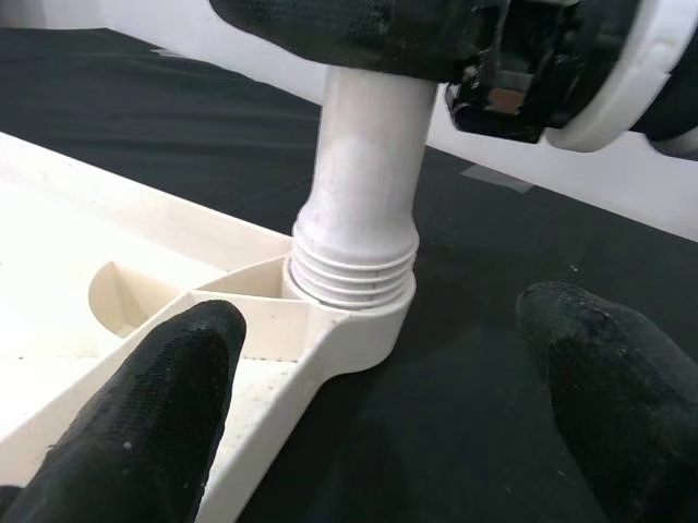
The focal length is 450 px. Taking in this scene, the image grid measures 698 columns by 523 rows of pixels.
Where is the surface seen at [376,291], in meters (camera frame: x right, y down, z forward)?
(0.011, 0.012, 0.191)

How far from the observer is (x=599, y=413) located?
0.072m

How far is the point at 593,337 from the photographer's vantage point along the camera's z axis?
7.7cm

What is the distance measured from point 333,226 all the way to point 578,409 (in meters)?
0.120

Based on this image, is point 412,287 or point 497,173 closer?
point 412,287

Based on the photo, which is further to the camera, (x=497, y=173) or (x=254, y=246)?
(x=497, y=173)

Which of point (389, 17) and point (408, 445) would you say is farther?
point (408, 445)

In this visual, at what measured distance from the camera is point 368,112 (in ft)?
0.478

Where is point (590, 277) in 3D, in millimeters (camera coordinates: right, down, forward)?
(186, 10, 339)

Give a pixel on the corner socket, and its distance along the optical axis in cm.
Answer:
(360, 320), 19.5 cm

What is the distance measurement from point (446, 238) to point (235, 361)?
280 mm

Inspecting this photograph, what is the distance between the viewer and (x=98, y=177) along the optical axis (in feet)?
0.803

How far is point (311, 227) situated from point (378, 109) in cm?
6.1

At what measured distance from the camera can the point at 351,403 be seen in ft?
0.693

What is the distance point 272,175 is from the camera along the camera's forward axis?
39.6 cm

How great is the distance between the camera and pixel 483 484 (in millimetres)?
188

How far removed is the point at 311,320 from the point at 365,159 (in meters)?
0.076

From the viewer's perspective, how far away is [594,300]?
0.084 metres
